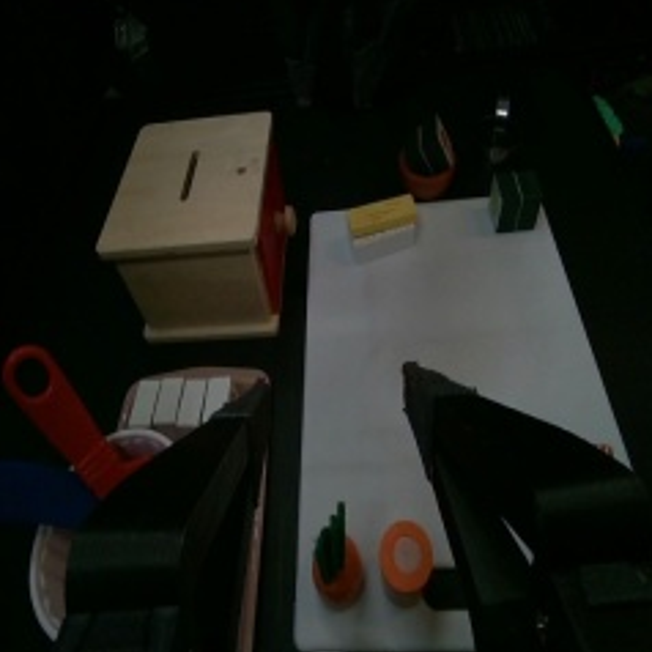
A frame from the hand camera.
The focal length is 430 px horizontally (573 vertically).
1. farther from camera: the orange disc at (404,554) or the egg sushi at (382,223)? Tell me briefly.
The egg sushi, it's more distant.
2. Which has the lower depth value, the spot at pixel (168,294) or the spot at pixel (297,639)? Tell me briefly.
Looks like the spot at pixel (297,639).
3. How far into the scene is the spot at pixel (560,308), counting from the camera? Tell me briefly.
It's 37.4 cm away.
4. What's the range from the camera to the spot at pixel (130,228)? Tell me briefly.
Its depth is about 34.8 cm.
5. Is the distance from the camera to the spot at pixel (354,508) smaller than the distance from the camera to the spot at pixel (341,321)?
yes
